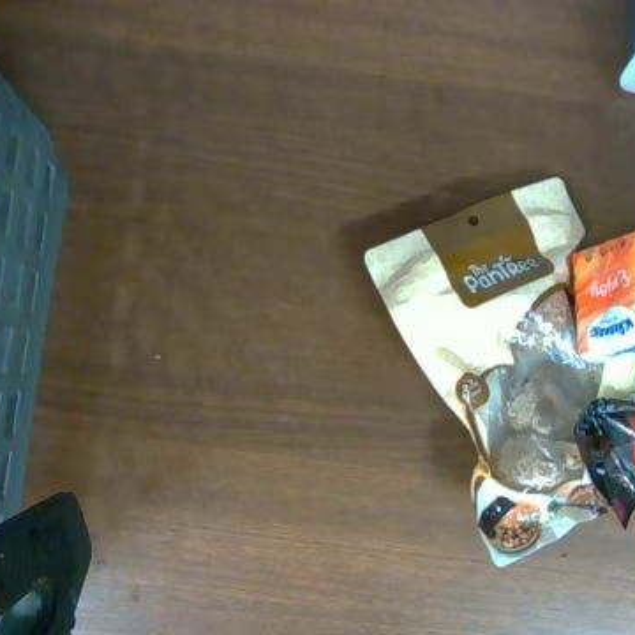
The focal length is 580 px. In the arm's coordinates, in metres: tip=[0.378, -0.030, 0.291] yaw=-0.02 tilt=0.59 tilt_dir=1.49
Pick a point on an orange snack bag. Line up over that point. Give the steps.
Orange snack bag: at (621, 327)
Spot straight below the gripper: (353, 423)
Offset right in the picture ≈ 0.163 m
Offset up in the picture ≈ 0.063 m
Picture right, in the arm's axes = (cos(yaw), sin(yaw)) = (cos(-0.02), sin(-0.02)) = (1.000, -0.020)
Picture up, in the arm's axes = (-sin(yaw), cos(yaw)) = (0.020, 1.000)
Move = offset right × picture right + offset up × picture up = 0.163 × (1.000, -0.020) + 0.063 × (0.020, 1.000) = (0.164, 0.060) m
Target = tip + move = (0.378, -0.030) + (0.164, 0.060) = (0.542, 0.030) m
Distance to move = √(0.164² + 0.060²) = 0.175 m
Lined up before the move (within 0.02 m)? 0.175 ≥ 0.02, so no
